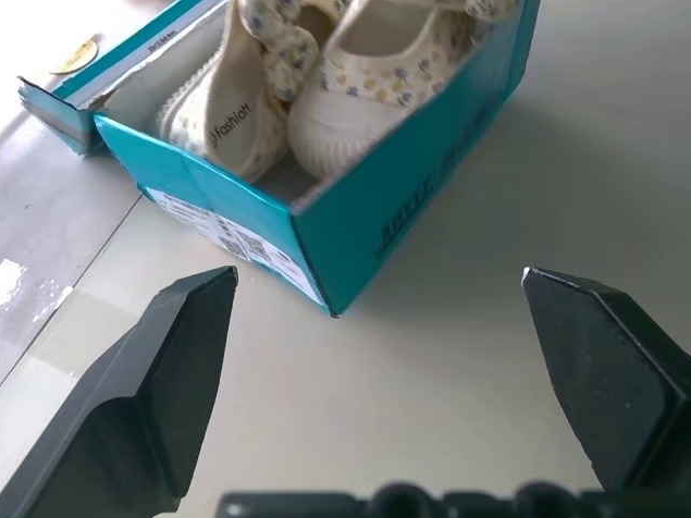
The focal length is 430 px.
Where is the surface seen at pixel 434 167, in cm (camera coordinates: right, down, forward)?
(4.7, -4.9, 22.6)

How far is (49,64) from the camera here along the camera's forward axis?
14.37 inches

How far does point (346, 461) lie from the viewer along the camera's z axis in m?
0.19

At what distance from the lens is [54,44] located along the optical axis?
1.243 feet

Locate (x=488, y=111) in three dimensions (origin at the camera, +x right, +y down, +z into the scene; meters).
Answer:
(0.086, -0.089, 0.256)

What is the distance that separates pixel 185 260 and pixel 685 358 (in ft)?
0.82

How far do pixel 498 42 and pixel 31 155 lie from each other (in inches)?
13.19

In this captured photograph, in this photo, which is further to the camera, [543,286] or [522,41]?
[522,41]

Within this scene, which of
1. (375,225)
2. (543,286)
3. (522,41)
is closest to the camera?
(543,286)

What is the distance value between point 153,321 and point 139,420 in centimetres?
1.7

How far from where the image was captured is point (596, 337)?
75 millimetres

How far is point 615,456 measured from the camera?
0.07m

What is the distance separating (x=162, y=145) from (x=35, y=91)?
165 mm

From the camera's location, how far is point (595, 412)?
0.08m

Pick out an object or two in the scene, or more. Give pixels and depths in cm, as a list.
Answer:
- shoebox (433, 161): 22.1 cm

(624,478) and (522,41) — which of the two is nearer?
(624,478)

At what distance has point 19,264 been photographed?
0.901 ft

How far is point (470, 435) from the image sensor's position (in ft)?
0.62
